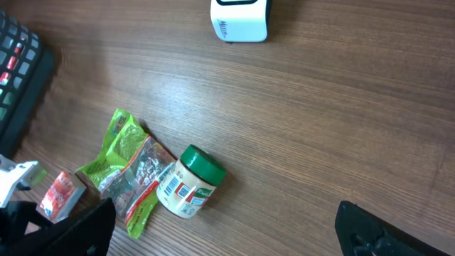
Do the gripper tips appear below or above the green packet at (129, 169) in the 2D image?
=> Below.
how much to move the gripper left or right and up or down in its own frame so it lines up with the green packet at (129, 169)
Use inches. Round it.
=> Left 6 in, down 6 in.
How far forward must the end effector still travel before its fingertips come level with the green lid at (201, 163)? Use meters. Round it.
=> 0.18 m.
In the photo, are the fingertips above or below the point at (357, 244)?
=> Above.
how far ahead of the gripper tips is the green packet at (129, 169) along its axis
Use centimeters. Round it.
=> 24 cm.
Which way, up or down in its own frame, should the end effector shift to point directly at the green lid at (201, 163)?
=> Down.
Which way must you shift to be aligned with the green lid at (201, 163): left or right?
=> Left.
